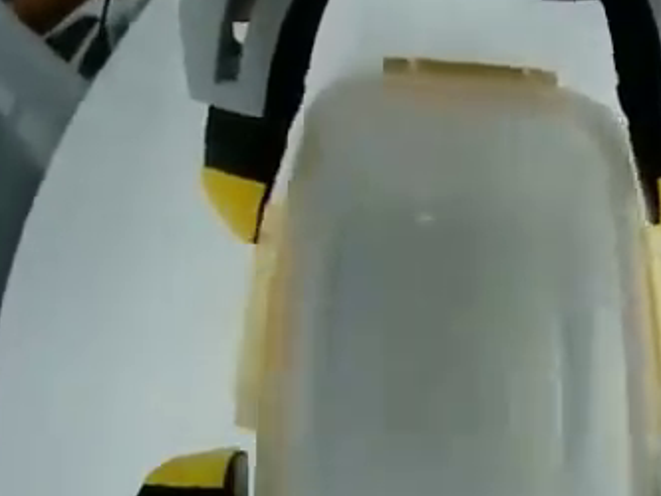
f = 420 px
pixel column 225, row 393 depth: 17.9 cm
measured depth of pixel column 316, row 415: 14.6 cm
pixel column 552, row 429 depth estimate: 12.6 cm
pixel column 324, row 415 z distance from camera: 14.6 cm
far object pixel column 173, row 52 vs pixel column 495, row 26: pixel column 173, row 52
